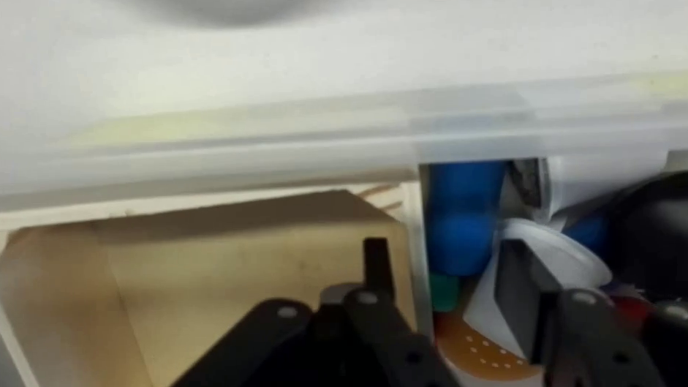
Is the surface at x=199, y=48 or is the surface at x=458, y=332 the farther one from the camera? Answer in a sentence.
The surface at x=458, y=332 is the more distant one.

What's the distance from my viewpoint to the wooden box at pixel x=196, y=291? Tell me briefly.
About 22.0 centimetres from the camera.

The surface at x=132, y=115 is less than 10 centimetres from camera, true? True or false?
False.

